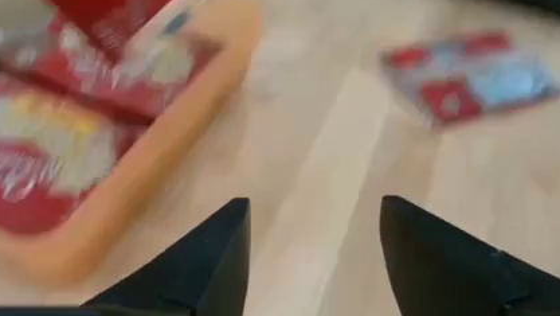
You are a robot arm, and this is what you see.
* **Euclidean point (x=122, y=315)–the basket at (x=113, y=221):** 23 cm
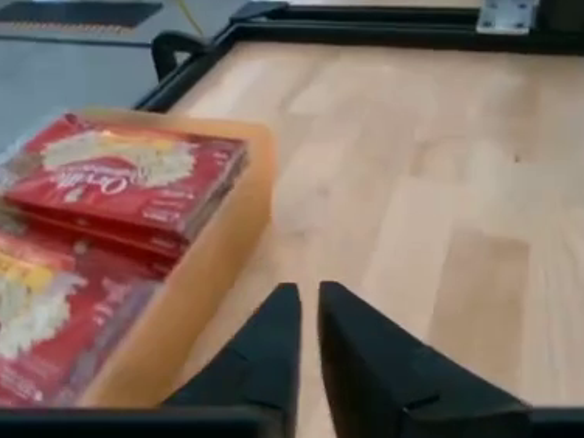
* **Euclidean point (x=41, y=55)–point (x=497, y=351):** 337 cm
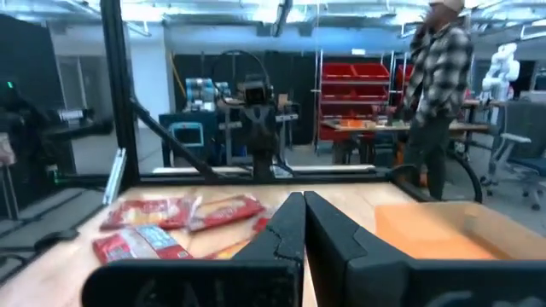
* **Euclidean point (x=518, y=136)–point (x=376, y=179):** 285 cm
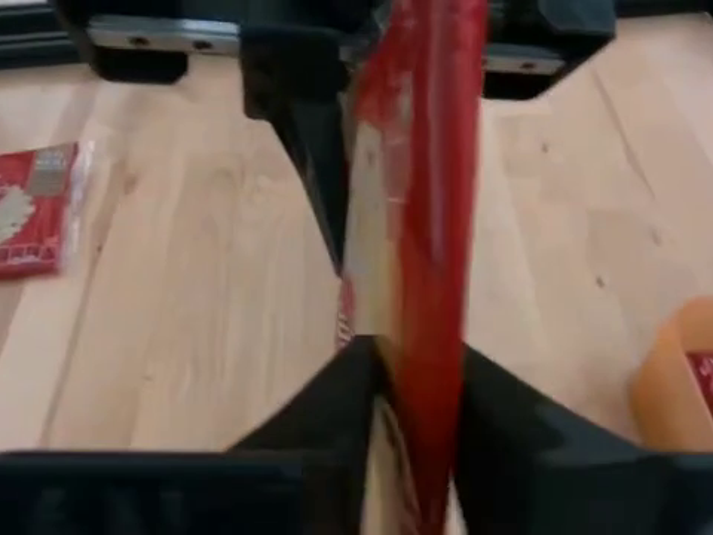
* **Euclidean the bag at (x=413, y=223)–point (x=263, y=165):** 30 cm
